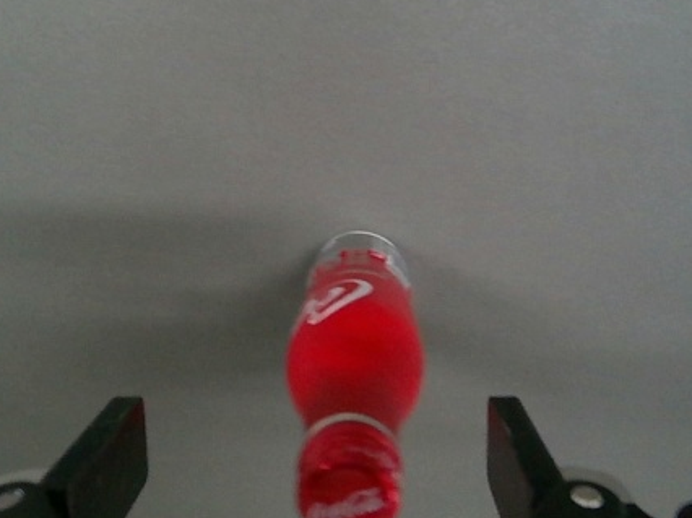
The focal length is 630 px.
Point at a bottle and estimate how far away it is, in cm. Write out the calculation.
Position in the image: (353, 354)
Edge pixels: (289, 388), (419, 388)
Span in the image = 419 - 289 = 130 px
Actual span ≈ 4.4 cm
Distance = focal length * actual span / span in the image = 630 * 4.4 / 130 = 21.3 cm
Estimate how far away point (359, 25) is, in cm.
31.5
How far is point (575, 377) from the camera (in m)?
0.348
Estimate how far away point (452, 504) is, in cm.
36.4
